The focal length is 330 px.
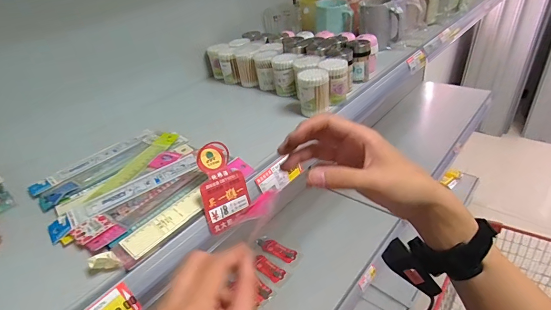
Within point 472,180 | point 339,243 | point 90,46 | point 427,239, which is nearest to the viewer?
point 427,239

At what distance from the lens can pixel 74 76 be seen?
805 millimetres

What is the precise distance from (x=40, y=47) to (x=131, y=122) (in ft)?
0.820

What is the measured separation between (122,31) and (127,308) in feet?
2.360

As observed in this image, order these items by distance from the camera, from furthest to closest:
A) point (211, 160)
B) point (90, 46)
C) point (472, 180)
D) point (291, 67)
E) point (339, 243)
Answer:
point (472, 180) > point (339, 243) > point (90, 46) > point (291, 67) > point (211, 160)

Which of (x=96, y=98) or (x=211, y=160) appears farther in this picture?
(x=96, y=98)

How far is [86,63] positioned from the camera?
81.9cm

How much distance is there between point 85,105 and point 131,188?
473 millimetres

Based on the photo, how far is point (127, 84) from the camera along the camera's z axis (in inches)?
34.12

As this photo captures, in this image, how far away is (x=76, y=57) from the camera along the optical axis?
80.5 cm

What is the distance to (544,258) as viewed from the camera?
113.4 cm

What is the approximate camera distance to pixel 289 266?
1.075m

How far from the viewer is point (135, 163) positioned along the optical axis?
1.718 ft

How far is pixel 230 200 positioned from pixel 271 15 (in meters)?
0.640

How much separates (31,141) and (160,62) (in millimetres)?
350

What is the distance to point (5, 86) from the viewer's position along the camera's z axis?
70.8 centimetres

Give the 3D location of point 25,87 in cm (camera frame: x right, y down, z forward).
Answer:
(-55.0, -14.9, 73.6)

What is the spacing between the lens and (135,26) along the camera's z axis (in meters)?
0.850

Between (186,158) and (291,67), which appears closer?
(186,158)

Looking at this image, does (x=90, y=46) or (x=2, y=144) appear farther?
(x=90, y=46)

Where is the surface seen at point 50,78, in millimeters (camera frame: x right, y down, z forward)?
(-520, -176, 774)

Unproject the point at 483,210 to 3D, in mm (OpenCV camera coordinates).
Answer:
(1349, 360, 2170)

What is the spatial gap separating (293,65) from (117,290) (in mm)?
473
